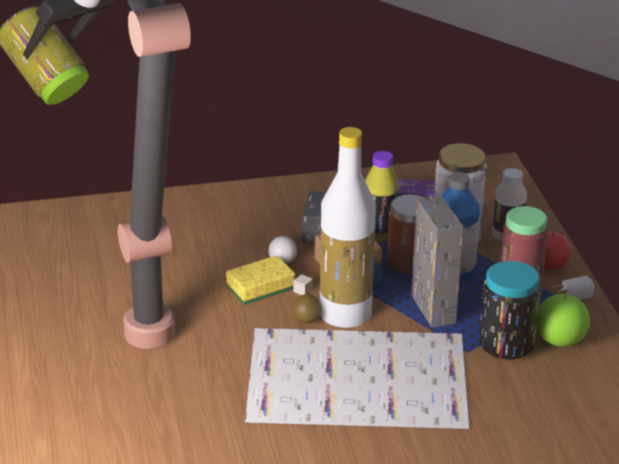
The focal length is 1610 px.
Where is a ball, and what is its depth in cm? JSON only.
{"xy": [306, 308], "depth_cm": 230.1}
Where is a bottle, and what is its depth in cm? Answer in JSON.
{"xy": [507, 199], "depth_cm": 247.2}
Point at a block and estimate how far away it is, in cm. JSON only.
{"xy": [302, 284], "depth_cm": 237.6}
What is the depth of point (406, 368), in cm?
223.9
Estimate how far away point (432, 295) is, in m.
2.29
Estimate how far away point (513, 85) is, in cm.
487.4
